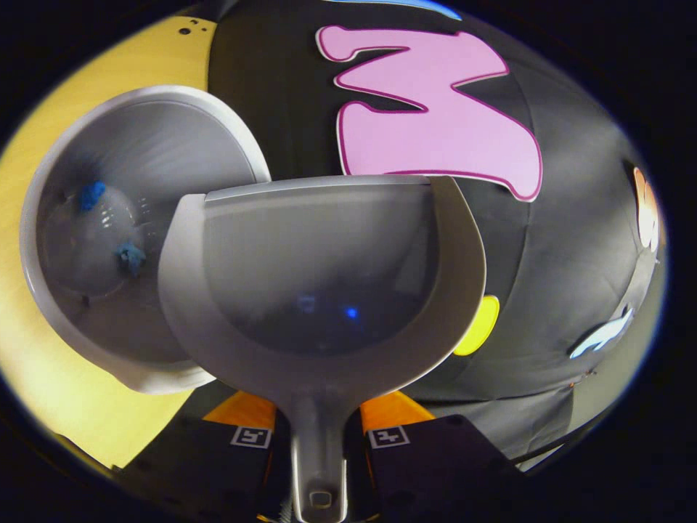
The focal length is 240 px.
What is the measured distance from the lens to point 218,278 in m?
0.153

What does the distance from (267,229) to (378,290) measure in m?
0.094

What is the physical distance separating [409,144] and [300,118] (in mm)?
181

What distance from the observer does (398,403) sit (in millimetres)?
87

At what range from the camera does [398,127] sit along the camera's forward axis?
0.936 feet

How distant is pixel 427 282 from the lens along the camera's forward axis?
158mm

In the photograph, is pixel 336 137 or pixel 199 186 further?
pixel 336 137

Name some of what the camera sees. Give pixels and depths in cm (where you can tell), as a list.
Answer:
- garbage bin (67, 305)
- dustpan (321, 290): 15.6 cm

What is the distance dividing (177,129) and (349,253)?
0.702 feet

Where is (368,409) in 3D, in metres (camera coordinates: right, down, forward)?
(0.012, 0.074, 0.084)

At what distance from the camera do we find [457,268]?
14.2 cm

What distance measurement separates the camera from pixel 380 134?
29.5cm

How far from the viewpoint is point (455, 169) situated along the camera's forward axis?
11.75 inches

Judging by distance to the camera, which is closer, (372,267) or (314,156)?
(372,267)

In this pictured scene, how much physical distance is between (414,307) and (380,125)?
0.297 metres

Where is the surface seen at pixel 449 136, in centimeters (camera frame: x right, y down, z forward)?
(15.8, -21.0, 27.6)

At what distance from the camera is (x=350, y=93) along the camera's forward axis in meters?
0.271

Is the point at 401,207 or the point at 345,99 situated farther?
the point at 345,99
